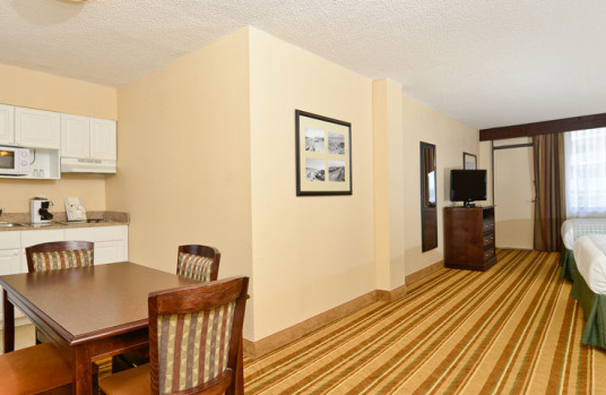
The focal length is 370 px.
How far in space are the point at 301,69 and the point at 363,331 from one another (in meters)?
2.48

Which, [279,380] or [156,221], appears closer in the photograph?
[279,380]

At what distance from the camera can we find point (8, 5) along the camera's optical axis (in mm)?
2358

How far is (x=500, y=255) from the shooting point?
7854 millimetres

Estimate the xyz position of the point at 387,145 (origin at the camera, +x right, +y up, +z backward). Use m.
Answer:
(0.95, 0.61, -4.46)

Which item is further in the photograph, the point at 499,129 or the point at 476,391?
the point at 499,129

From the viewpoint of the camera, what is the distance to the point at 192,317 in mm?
1299

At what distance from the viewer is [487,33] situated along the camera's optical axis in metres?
3.38

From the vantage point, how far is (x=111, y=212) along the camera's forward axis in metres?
4.41

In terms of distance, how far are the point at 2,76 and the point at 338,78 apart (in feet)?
11.4

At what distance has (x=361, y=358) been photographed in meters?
2.98

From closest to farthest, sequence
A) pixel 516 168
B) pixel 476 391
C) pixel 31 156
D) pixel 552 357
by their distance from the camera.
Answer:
pixel 476 391
pixel 552 357
pixel 31 156
pixel 516 168

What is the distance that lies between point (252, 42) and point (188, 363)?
243 cm

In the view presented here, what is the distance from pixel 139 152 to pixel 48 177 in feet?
3.38

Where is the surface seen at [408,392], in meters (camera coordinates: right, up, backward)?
(0.66, -1.25, -2.51)

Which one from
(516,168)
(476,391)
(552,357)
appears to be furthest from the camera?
(516,168)

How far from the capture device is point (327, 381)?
2.59 m

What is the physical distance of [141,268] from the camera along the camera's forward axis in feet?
7.77

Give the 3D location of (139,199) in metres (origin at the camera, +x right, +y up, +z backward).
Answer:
(-1.85, -0.03, -3.97)

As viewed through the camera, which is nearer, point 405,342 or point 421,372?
point 421,372

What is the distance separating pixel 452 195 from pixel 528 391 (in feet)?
14.6

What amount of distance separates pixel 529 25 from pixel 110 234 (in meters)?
4.46

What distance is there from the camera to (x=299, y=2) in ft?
8.58
